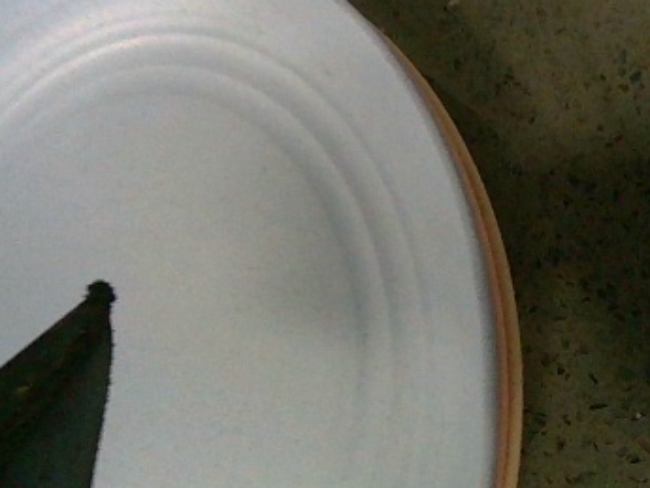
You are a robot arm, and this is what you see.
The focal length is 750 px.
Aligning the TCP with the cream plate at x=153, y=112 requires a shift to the left.
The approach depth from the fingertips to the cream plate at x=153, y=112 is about 0.111 meters.
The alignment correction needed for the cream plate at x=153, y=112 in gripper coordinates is 0.055 meters left and 0.026 meters down.
